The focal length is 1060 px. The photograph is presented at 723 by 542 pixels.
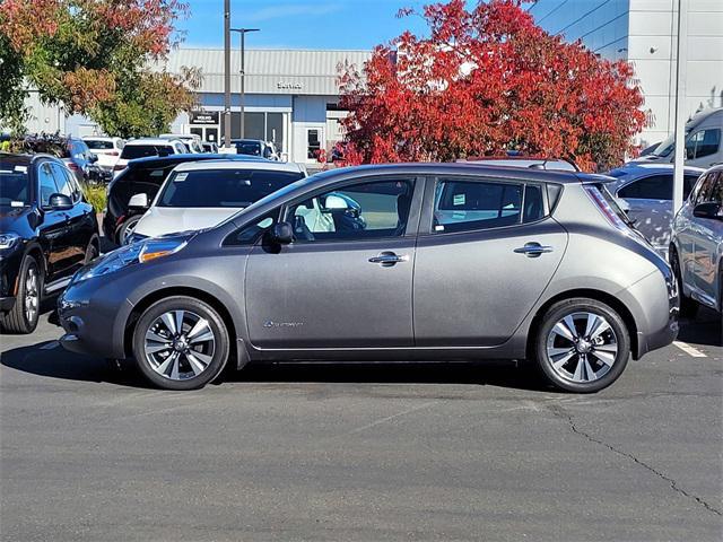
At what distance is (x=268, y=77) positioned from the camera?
61781mm

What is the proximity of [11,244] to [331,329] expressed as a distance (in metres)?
3.74

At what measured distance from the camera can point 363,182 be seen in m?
7.89

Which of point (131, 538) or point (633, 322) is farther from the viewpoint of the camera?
point (633, 322)

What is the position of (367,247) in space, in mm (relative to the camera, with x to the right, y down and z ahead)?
(45, -168, 7730)

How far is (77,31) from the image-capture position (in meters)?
19.9

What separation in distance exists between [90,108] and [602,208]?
13975 millimetres

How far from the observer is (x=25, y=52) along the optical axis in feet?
55.0

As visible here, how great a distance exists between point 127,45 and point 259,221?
14.5 m

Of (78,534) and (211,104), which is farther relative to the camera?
(211,104)

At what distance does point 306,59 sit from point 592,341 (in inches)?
2200

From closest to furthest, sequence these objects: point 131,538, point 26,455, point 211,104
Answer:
point 131,538 < point 26,455 < point 211,104

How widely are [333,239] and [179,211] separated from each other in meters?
4.24

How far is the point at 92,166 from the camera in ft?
102

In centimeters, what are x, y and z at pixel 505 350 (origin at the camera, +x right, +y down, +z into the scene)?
(105, 58, 778)

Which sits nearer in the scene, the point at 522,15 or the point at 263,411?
the point at 263,411

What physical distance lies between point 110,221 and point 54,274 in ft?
19.1

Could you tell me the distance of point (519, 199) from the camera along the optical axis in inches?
311

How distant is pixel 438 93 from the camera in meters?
16.2

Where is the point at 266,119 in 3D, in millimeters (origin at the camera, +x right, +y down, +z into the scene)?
(-5635, -8969, 62719)

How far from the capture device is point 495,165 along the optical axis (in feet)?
27.3

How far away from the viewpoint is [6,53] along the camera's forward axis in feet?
57.5

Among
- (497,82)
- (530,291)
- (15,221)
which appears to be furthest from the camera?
(497,82)
